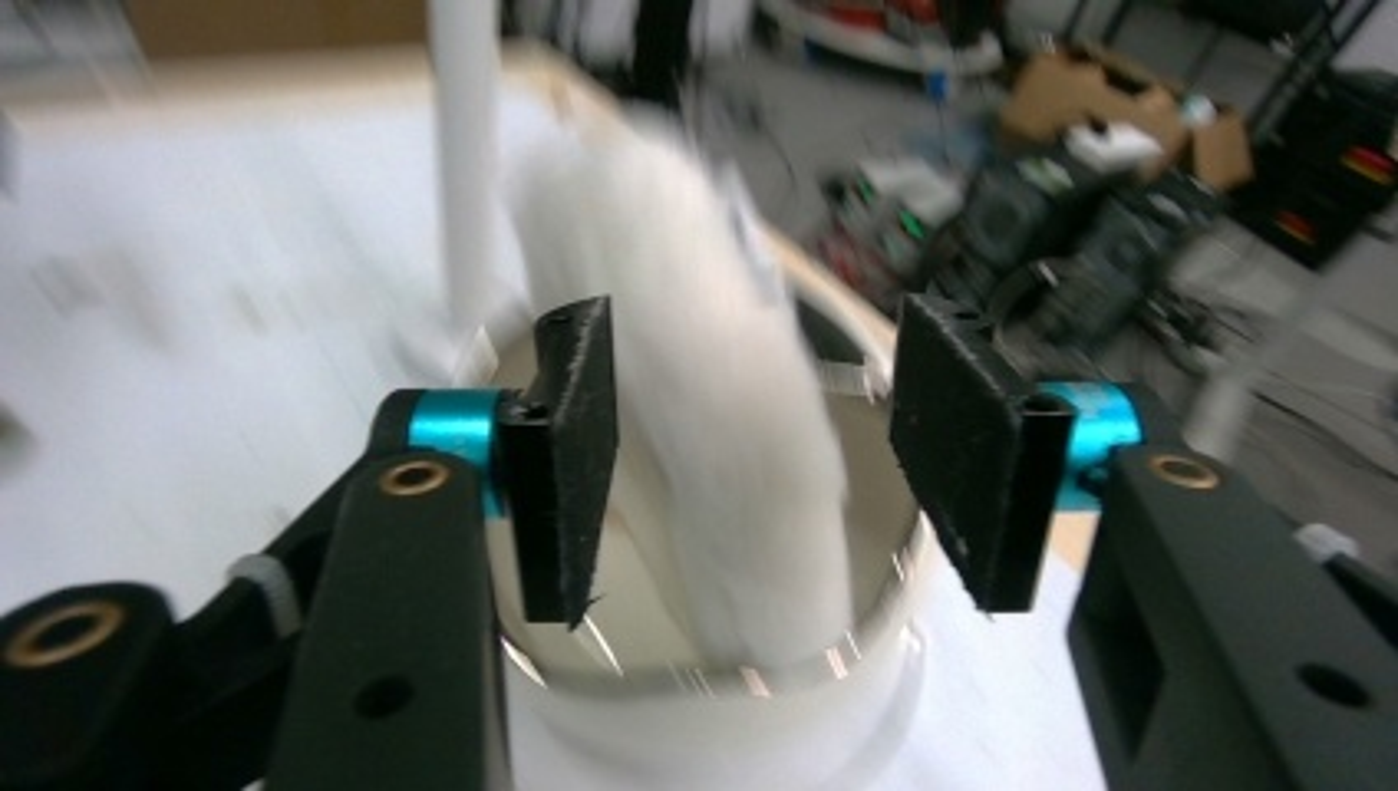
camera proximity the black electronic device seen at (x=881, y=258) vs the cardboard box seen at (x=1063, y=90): The black electronic device
